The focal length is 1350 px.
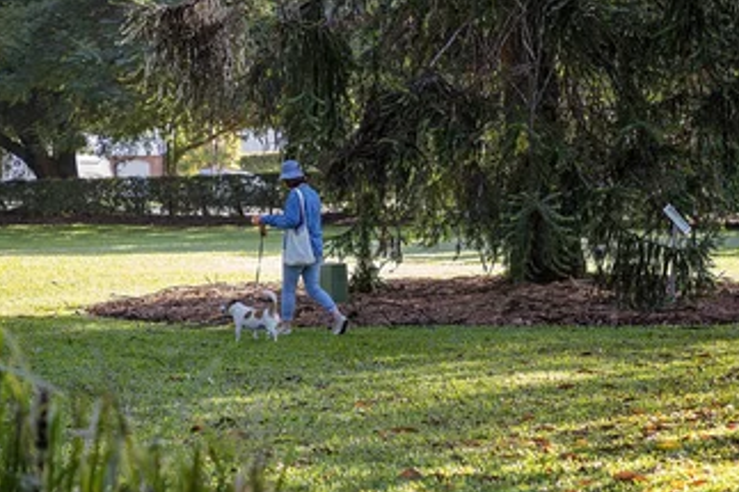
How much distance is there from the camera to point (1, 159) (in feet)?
201

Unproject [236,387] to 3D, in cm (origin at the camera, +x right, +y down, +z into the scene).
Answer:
(-94, 101, 953)

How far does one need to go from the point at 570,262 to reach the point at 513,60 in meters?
2.85

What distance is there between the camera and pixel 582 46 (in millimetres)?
13191

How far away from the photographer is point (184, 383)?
31.6 ft

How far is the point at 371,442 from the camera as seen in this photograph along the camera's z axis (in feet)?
24.3

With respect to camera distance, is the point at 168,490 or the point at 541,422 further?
the point at 541,422

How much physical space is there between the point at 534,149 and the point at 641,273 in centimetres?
164

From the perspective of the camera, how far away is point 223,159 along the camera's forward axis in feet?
233

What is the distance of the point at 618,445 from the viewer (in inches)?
289

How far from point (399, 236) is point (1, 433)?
1200 cm

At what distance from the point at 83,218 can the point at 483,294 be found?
30.6 meters

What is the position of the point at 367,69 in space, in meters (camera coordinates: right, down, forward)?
(-0.03, -1.92, 14.68)

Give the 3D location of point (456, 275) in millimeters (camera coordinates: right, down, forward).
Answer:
(1251, 429, 19471)

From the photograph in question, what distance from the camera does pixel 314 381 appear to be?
989 cm

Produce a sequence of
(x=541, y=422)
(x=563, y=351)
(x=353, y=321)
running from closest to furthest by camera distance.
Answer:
(x=541, y=422)
(x=563, y=351)
(x=353, y=321)

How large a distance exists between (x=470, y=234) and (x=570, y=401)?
5487 millimetres

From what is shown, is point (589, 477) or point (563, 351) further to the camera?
point (563, 351)

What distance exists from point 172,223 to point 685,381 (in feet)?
111

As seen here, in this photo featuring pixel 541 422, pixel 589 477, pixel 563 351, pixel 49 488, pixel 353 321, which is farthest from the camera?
pixel 353 321

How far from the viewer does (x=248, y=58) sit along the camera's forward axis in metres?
14.9

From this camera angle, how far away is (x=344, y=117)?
14.3m
